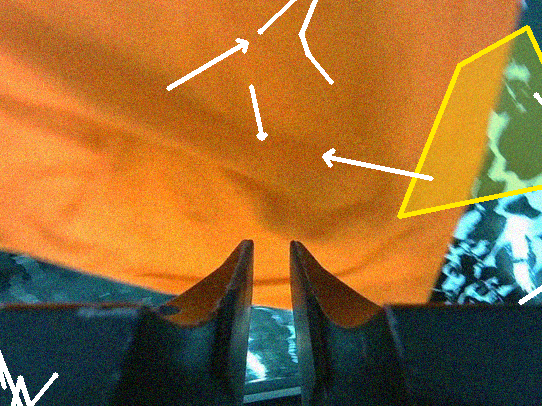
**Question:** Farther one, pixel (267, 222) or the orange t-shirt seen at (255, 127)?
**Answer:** pixel (267, 222)

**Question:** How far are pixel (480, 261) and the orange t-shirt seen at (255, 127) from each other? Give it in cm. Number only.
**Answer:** 13.3

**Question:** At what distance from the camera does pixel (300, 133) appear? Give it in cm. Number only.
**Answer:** 14.0

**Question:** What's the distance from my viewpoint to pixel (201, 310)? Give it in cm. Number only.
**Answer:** 7.5

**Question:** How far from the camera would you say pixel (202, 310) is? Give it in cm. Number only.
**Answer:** 7.6

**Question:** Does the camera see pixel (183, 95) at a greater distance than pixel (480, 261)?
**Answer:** no

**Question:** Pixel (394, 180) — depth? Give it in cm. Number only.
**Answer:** 14.9

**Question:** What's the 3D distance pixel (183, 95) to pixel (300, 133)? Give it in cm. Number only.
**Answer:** 5.1

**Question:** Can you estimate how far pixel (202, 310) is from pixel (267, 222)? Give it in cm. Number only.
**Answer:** 9.3

